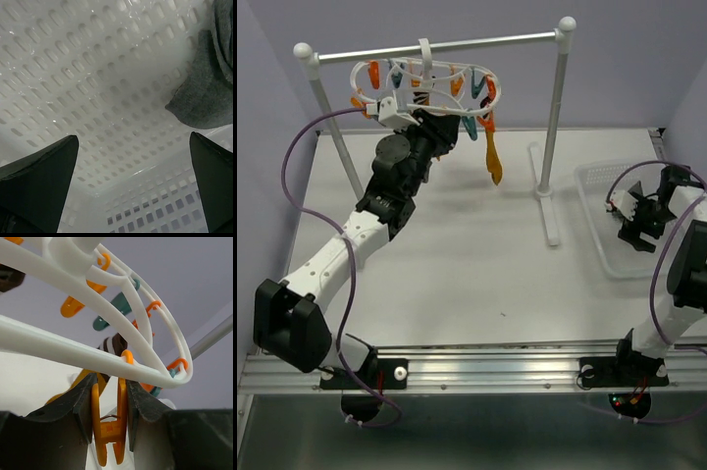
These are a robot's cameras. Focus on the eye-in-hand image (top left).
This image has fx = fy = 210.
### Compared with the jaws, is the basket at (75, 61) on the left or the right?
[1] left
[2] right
1

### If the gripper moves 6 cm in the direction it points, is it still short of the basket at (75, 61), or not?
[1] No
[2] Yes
1

